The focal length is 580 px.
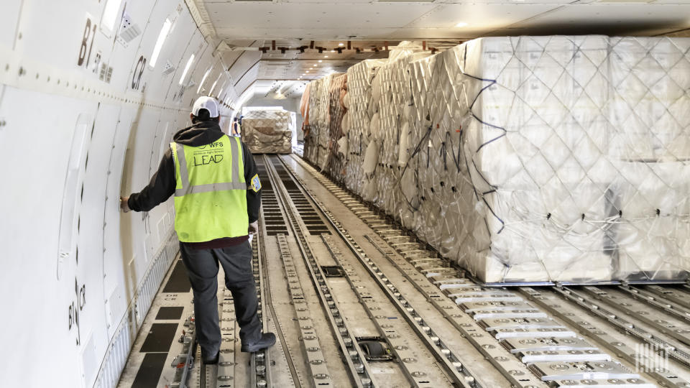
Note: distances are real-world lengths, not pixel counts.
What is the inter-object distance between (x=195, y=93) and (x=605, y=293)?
19.0 feet

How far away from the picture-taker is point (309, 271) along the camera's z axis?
21.4ft

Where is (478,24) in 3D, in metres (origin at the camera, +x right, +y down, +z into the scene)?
(1.59, -2.03, 6.91)

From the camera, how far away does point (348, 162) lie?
41.4ft

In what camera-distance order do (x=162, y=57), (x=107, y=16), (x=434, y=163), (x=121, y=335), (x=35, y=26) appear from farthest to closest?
1. (x=434, y=163)
2. (x=162, y=57)
3. (x=121, y=335)
4. (x=107, y=16)
5. (x=35, y=26)

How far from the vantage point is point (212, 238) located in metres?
3.86

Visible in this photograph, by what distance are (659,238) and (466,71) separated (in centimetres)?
253

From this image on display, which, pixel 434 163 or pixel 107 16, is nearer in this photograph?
pixel 107 16

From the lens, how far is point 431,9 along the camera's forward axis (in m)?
6.06

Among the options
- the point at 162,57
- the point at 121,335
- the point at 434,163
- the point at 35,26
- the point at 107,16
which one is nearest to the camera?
the point at 35,26

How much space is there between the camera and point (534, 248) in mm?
5645

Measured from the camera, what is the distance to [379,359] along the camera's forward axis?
4.20 meters

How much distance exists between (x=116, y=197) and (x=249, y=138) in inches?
808

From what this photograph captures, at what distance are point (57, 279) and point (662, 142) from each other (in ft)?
17.6

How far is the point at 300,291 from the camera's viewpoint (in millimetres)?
5777

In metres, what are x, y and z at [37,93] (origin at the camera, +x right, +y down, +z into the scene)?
(-1.11, -0.36, 2.09)

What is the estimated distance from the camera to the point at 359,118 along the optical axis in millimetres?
11141

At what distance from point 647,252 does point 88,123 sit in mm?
5201

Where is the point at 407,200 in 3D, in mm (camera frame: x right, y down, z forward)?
(889, 86, 8180)

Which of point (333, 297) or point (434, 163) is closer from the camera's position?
point (333, 297)

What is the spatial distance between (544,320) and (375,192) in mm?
5457

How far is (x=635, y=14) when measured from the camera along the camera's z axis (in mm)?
6090

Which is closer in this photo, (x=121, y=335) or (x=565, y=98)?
(x=121, y=335)
